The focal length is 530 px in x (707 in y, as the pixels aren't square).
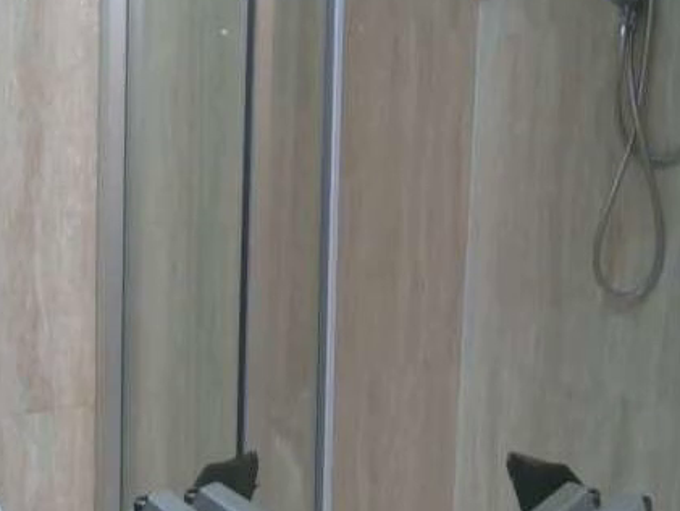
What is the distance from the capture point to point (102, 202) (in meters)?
0.78

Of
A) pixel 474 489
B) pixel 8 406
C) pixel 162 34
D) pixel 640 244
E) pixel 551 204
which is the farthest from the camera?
pixel 474 489

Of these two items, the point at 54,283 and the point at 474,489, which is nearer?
the point at 54,283

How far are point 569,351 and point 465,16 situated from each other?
0.64 meters

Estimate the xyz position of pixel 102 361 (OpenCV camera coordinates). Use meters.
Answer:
(-0.351, 0.117, 0.780)

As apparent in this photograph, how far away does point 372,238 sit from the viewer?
1.14m

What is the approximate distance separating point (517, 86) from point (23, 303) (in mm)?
1040

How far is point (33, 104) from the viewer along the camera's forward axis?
2.420ft

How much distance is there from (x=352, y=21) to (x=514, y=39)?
418 millimetres

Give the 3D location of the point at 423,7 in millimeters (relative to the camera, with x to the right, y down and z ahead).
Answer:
(188, -420, 1210)

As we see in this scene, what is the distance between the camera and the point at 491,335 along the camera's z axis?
1259 mm

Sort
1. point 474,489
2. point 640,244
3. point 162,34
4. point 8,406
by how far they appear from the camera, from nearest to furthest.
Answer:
point 8,406 → point 162,34 → point 640,244 → point 474,489

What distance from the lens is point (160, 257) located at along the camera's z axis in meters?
0.82

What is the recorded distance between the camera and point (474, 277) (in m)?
1.31

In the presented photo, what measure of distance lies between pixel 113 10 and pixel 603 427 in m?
1.04

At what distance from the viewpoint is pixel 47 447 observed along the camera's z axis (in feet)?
2.47

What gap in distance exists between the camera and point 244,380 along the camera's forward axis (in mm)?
499

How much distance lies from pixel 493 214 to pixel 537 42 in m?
0.30

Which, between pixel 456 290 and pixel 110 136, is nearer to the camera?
pixel 110 136

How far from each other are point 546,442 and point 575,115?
1.749ft

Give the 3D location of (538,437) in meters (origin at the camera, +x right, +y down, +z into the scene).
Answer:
(0.443, 0.304, 1.152)

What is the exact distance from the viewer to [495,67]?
128.0 centimetres

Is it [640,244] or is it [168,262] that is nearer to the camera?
[168,262]
